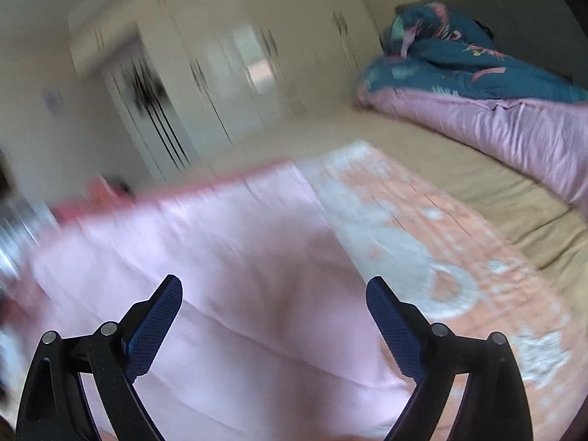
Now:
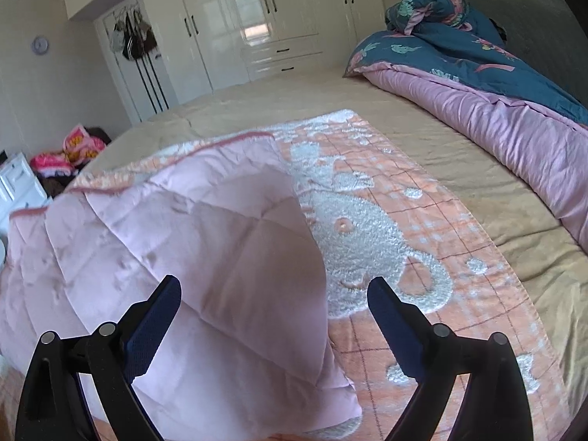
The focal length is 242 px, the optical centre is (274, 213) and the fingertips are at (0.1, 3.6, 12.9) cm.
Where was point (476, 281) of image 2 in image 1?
[497, 279]
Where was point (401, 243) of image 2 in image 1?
[428, 259]
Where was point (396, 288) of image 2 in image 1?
[427, 297]
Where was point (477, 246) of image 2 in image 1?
[494, 249]
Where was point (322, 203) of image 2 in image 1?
[354, 234]
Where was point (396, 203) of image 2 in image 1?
[419, 225]
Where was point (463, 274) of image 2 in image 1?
[485, 275]
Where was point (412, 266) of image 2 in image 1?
[440, 277]
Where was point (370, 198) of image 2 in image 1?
[395, 224]
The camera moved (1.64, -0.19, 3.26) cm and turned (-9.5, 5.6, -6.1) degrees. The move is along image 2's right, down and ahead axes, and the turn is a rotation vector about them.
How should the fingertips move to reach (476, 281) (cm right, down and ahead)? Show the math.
In image 1: (497, 279)
Lens distortion: too large to triangulate
Depth ≈ 16.3 cm
Right of the camera ≈ 19.3 cm
Down from the camera ≈ 6.5 cm
Offset = (right, down, depth) - fingertips = (19.3, 6.5, 16.3) - (0.1, 3.6, 12.9) = (19.2, 2.9, 3.4) cm
Would the fingertips close on that exact spot? no
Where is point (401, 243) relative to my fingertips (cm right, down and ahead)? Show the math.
In image 1: (428, 259)
Lens distortion: too large to triangulate
Depth ≈ 22.9 cm
Right of the camera ≈ 13.4 cm
Down from the camera ≈ 3.2 cm
Offset = (right, down, depth) - fingertips = (13.4, 3.2, 22.9) - (0.1, 3.6, 12.9) = (13.3, -0.4, 10.0) cm
Would the fingertips close on that exact spot? no
